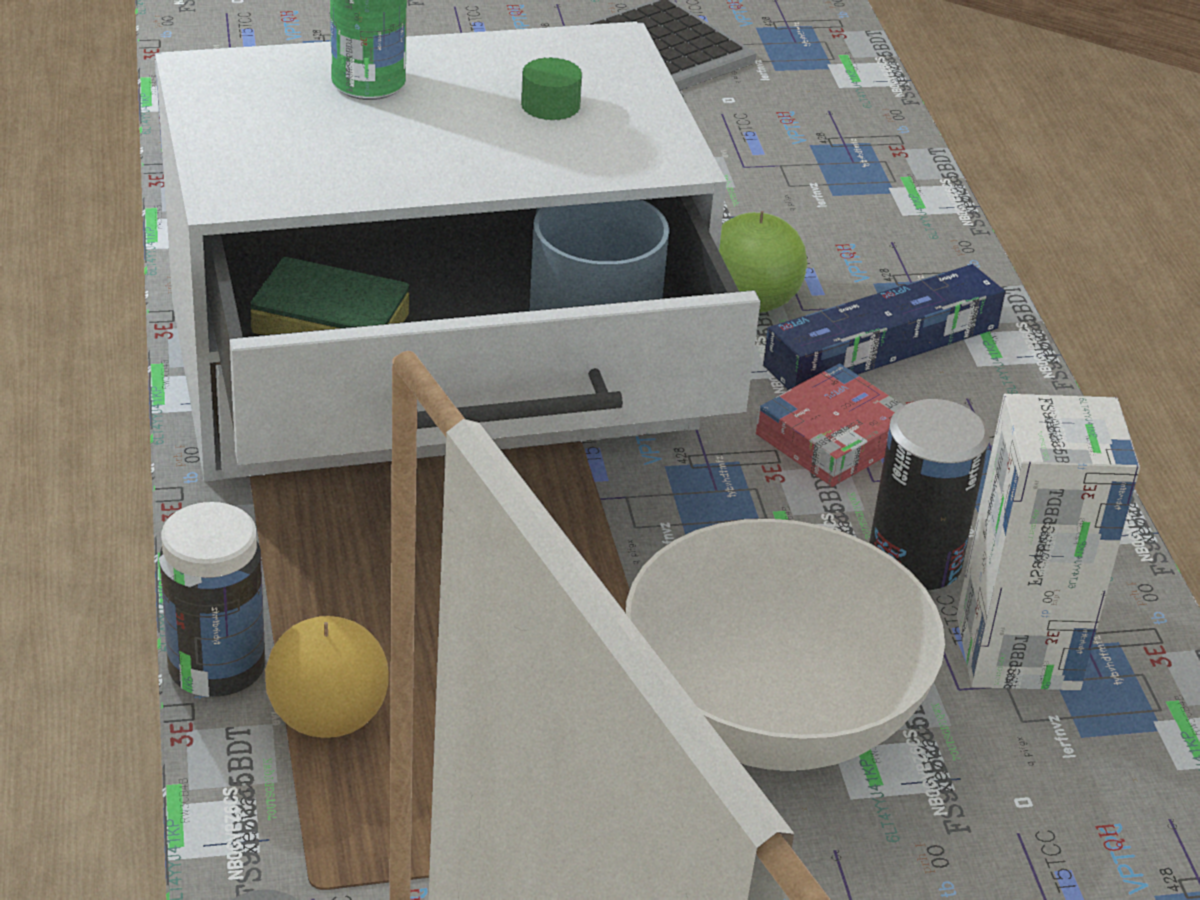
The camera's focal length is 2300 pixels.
* **the jar at column 212, row 599/the box at column 885, row 326 farther from lens:** the box
* **the bowl at column 790, row 638 camera distance:** 1.5 m
* **the surface at column 972, row 862 distance from viewpoint:** 1.4 m
* **the can at column 930, row 489 depth (from camera):** 1.5 m
* **proximity winner the surface at column 1124, row 623 vs the surface at column 561, row 13:** the surface at column 1124, row 623
